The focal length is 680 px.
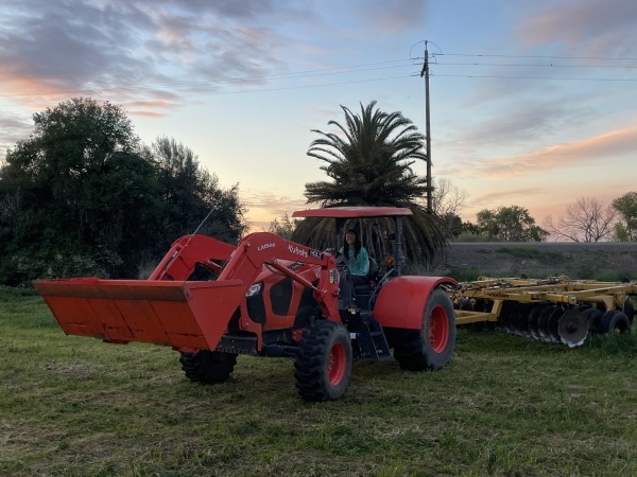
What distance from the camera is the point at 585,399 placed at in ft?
23.6

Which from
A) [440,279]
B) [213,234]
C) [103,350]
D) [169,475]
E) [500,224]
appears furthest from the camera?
[500,224]

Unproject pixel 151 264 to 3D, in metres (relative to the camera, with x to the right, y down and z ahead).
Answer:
(-6.29, 0.98, 25.34)

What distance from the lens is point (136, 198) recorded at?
87.5 feet

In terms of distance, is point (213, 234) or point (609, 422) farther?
point (213, 234)

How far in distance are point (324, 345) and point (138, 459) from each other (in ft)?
7.51

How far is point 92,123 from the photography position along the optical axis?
27104mm

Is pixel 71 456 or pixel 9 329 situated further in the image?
pixel 9 329

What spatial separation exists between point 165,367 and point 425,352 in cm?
351

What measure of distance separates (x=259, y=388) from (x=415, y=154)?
14.6 metres

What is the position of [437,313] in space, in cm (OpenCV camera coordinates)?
(163, 102, 936)

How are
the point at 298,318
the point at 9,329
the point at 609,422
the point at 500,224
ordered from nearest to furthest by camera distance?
the point at 609,422
the point at 298,318
the point at 9,329
the point at 500,224

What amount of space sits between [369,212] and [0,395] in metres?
4.76

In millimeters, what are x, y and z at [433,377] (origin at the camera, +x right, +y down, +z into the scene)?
(1396, 1695, 8314)

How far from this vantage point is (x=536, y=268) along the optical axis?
27.9 meters

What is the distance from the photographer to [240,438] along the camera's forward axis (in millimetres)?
5802

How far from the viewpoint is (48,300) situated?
668 cm

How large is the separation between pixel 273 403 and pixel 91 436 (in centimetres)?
193

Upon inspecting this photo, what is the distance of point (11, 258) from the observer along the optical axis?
81.6ft

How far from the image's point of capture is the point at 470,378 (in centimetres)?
819

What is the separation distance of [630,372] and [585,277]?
14.8 m

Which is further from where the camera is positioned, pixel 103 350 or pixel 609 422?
pixel 103 350

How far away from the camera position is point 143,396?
24.5ft
